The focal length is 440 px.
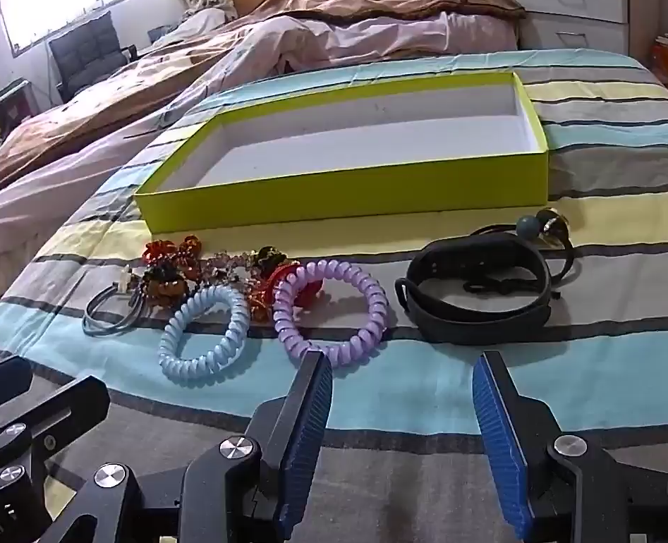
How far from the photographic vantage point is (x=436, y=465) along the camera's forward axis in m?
0.13

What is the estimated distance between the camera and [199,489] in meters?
0.07

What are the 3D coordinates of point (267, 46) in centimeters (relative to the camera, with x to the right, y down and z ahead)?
(-15.6, -47.6, 83.5)

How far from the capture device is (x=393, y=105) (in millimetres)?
348

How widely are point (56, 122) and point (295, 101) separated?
1.39 m

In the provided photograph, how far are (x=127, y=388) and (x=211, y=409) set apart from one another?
0.185ft

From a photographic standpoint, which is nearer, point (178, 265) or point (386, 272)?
point (386, 272)

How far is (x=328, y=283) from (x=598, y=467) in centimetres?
16.9

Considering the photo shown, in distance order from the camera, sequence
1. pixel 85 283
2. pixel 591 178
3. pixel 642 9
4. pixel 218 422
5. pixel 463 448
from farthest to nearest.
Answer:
pixel 642 9, pixel 85 283, pixel 591 178, pixel 218 422, pixel 463 448

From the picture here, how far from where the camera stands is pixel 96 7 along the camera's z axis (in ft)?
7.29

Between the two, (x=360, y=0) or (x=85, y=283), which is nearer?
(x=85, y=283)

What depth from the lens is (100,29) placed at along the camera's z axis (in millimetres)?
2160

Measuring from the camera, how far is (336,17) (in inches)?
40.50

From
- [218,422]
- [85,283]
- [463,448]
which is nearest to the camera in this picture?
[463,448]

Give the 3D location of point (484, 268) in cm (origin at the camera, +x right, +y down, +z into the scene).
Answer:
(6.9, -0.1, 19.2)

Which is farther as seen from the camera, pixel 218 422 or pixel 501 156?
pixel 501 156

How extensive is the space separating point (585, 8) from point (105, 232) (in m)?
1.31

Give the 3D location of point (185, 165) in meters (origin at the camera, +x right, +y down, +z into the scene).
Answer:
(-0.130, -0.089, 0.351)

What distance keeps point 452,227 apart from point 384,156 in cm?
10.1

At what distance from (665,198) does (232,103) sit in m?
0.49

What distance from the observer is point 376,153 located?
0.31m

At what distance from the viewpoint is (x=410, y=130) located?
0.33m

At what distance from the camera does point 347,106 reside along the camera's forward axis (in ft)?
1.18
